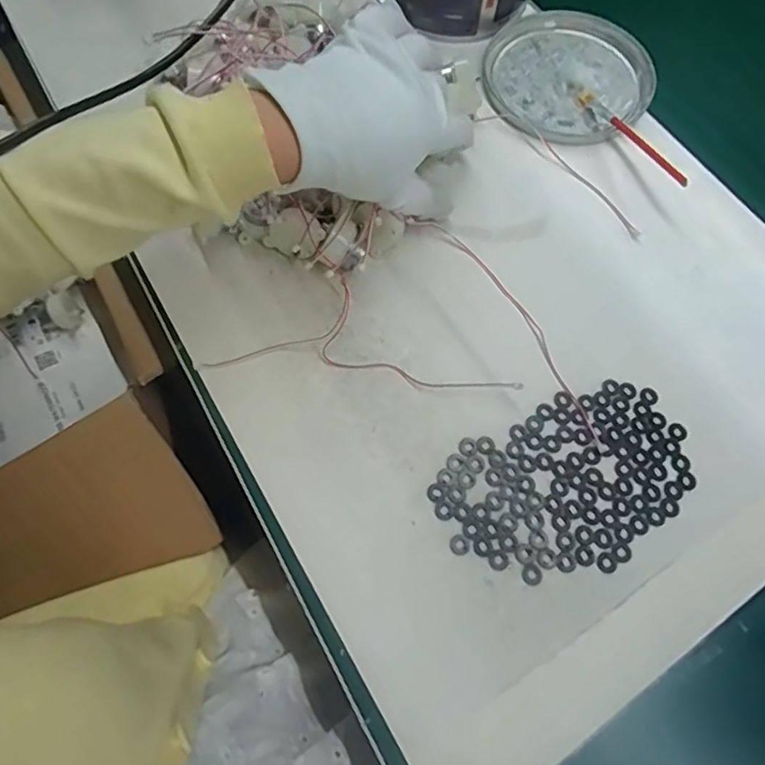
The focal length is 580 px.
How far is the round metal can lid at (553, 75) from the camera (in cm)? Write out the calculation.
Edge pixels: (481, 77), (657, 77)
Real size: about 14.0 cm
Apparent size = 657 - 481 = 176 px
Distance = focal length * real size / apparent size = 580 * 14.0 / 176 = 46.1 cm
